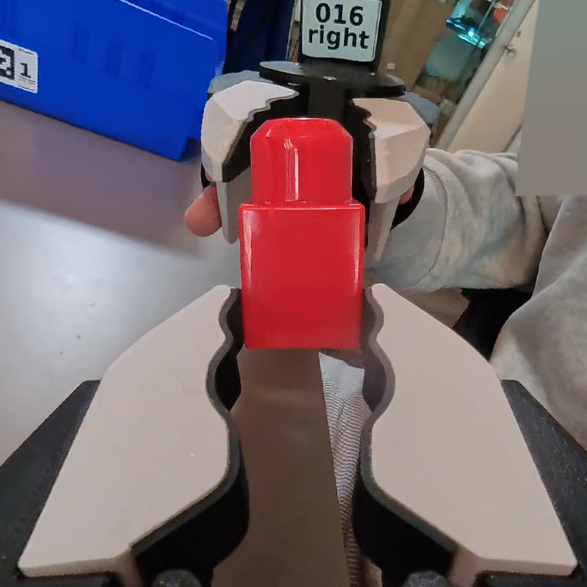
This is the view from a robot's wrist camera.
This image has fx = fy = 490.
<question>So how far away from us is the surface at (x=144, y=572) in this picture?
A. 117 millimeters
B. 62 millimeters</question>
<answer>B</answer>
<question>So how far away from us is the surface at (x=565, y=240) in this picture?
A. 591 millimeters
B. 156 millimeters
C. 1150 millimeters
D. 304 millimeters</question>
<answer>D</answer>
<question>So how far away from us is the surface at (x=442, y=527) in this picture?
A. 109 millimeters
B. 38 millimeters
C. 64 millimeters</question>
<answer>C</answer>
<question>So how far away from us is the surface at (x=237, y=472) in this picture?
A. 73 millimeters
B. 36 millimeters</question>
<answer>A</answer>
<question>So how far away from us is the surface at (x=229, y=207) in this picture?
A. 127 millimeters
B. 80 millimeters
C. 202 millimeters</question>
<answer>C</answer>
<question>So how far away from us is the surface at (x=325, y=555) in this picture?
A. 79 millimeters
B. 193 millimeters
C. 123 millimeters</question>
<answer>B</answer>
